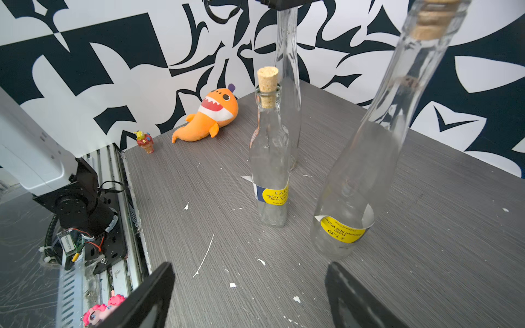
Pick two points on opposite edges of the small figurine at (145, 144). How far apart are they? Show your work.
True span ≈ 6.5 cm
Edges: (141, 131), (148, 153)
Span in the image = √((148 - 141)² + (153 - 131)²) = 23 px
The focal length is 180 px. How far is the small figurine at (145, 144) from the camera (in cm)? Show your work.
Depth = focal length × true span / span in the image = 180 × 6.5 / 23 = 50.9 cm
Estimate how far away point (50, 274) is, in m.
0.349
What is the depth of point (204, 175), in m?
0.477
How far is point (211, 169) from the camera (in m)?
0.488
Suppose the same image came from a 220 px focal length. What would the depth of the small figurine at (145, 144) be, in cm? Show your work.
Depth = focal length × true span / span in the image = 220 × 6.5 / 23 = 62.2 cm
